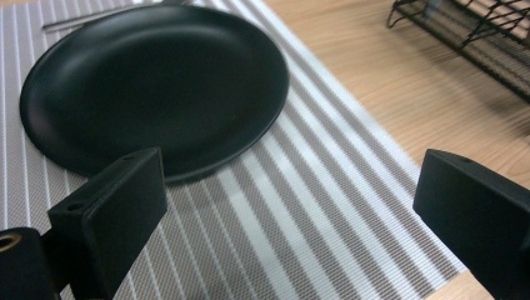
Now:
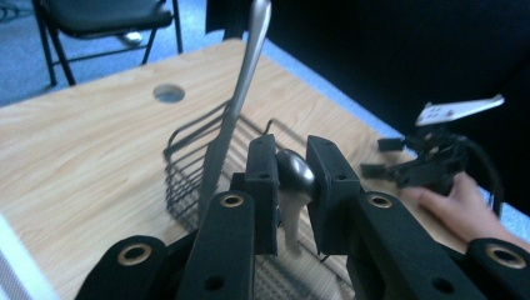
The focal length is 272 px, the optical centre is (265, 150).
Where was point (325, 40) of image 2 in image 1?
out of view
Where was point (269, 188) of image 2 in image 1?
on the gripper
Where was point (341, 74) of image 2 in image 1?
out of view
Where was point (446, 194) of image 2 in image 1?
out of view
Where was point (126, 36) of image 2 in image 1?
out of view
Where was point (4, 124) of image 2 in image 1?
out of view
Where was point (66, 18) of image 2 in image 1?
out of view
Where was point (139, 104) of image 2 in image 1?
out of view
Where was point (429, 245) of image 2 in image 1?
on the gripper
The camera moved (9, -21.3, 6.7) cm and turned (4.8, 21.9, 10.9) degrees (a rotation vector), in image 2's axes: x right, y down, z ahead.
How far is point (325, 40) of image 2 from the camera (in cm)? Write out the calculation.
In image 1: out of view, so can't triangulate
Depth by eye ≈ 133.2 cm
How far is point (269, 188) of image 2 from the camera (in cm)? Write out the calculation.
In image 1: it moves with the camera, so can't triangulate
Depth by eye ≈ 7.5 cm
